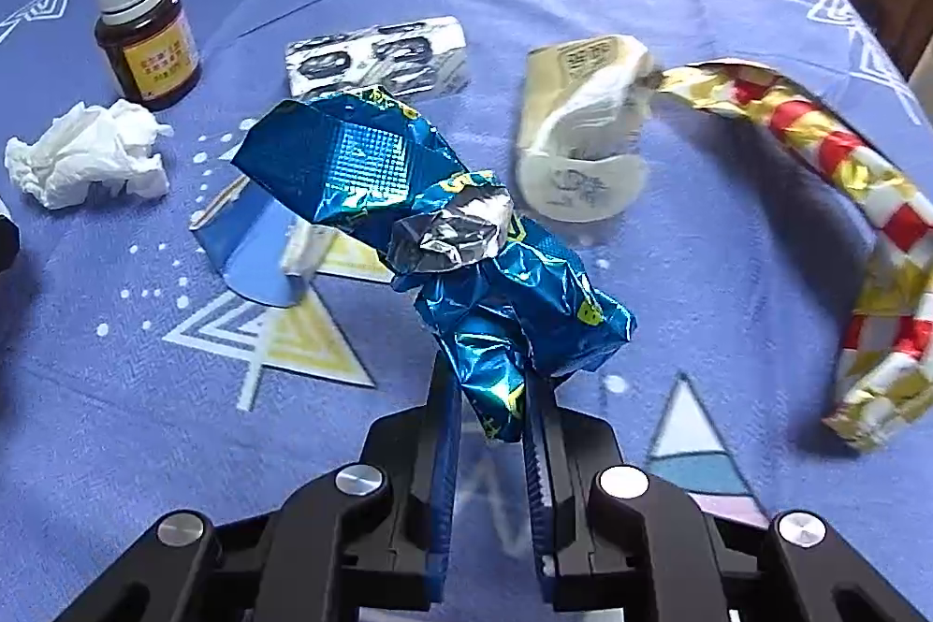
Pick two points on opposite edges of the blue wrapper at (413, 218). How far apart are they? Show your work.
Real size ≈ 7.1 cm
Opposite edges: (305, 103), (561, 375)
Size in pixels = sqrt((561 - 305)^2 + (375 - 103)^2) = 374 px
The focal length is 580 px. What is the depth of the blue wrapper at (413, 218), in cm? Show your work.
Depth = focal length * real size / size in pixels = 580 * 7.1 / 374 = 11.0 cm
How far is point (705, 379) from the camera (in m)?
0.16
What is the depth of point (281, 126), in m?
0.10
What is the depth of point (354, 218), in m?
0.10
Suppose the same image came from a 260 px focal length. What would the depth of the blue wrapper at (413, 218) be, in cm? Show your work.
Depth = focal length * real size / size in pixels = 260 * 7.1 / 374 = 4.9 cm
